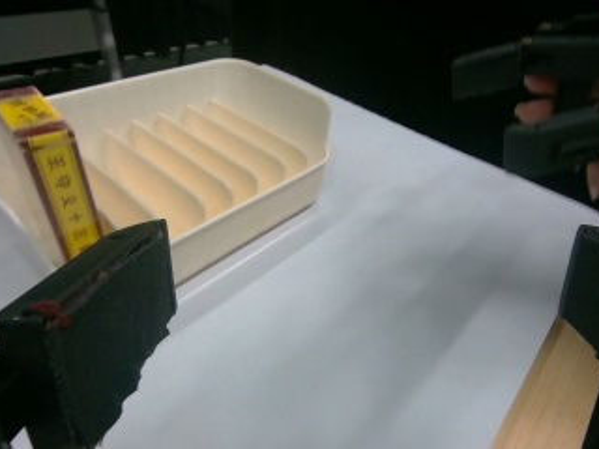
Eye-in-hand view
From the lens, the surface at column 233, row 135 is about 33.8 cm away.
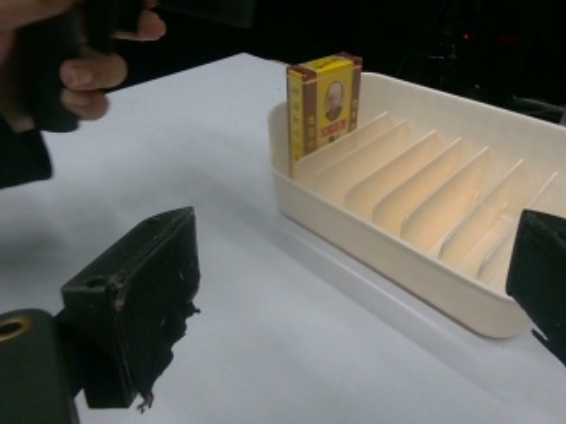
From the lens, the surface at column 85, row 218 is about 36.3 cm away.
